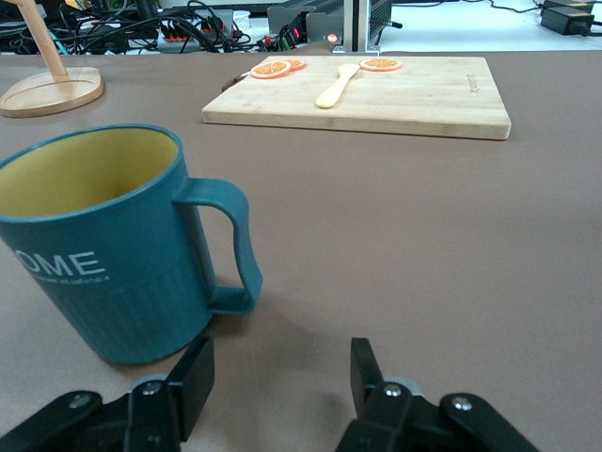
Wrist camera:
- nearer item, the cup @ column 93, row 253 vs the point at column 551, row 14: cup @ column 93, row 253
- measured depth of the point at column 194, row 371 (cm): 13
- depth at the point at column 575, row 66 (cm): 51
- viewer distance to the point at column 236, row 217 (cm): 15
